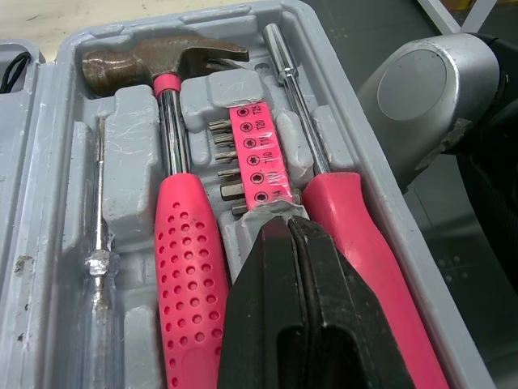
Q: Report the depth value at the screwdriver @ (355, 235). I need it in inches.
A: 3.9 inches.
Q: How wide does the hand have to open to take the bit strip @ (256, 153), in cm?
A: 1.6 centimetres.
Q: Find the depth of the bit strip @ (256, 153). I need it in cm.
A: 11.6 centimetres.
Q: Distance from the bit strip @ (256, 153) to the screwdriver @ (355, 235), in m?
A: 0.045 metres.
